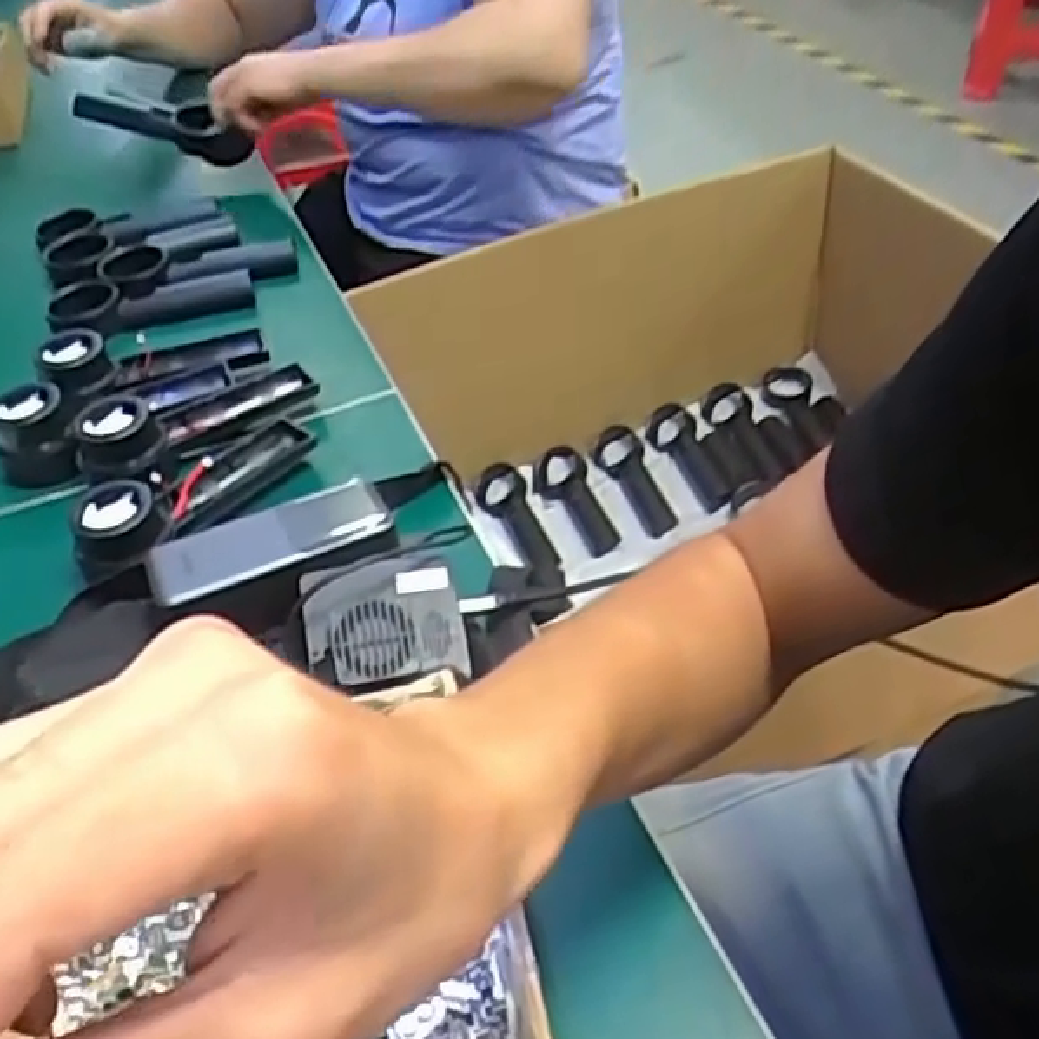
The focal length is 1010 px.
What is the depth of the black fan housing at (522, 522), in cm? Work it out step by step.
Edges: (483, 470), (560, 564)
Real size ≈ 13.3 cm
Size in pixels = √((560 - 483)² + (564 - 470)²) = 122 px
Distance = focal length · real size / size in pixels = 1010 · 13.3 / 122 = 110.1 cm
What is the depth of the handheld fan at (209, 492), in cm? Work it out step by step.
Edges: (74, 546), (311, 434)
Real size ≈ 16.1 cm
Size in pixels = √((311 - 74)² + (546 - 434)²) = 262 px
Distance = focal length · real size / size in pixels = 1010 · 16.1 / 262 = 62.1 cm
